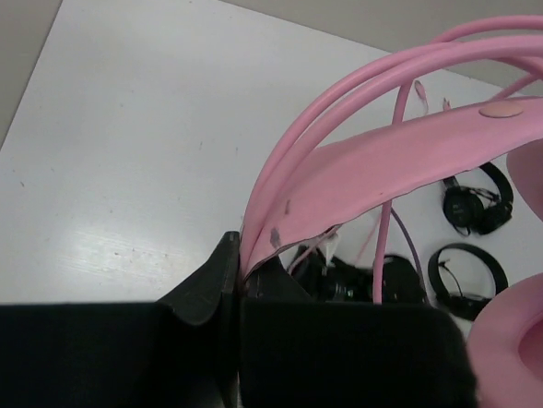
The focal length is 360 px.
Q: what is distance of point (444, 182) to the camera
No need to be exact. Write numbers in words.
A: Twenty-eight inches.
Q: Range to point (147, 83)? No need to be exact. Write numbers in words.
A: Twenty-five inches.
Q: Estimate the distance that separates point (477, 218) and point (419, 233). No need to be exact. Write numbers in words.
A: Four inches.
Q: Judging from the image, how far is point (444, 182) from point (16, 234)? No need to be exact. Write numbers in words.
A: Thirty inches.
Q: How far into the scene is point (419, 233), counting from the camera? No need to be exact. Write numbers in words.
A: Twenty-seven inches.
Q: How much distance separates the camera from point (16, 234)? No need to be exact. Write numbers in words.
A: Twenty-one inches.
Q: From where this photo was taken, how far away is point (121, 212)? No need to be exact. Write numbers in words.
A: Twenty-three inches.
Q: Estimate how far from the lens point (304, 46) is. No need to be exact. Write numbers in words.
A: Twenty-nine inches.
